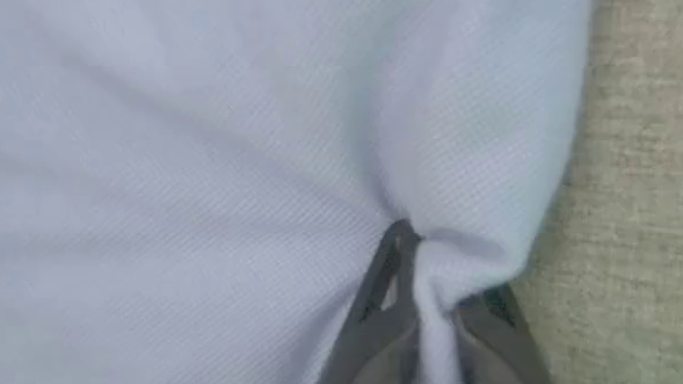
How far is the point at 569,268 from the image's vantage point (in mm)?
88

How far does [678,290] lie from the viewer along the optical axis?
0.079m

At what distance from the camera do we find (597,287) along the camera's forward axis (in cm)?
8.6

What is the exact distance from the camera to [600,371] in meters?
0.085

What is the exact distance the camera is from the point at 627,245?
0.273ft

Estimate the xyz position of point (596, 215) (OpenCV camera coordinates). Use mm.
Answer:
(40, 4, 86)

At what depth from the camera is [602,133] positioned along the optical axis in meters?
0.085

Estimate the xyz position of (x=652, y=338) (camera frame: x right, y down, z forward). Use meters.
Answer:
(0.046, 0.022, 0.081)

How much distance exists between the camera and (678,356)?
7.9 cm

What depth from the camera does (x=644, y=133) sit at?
8.2cm

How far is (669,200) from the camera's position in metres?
0.080

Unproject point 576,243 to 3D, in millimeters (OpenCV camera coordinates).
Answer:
(37, 8, 87)
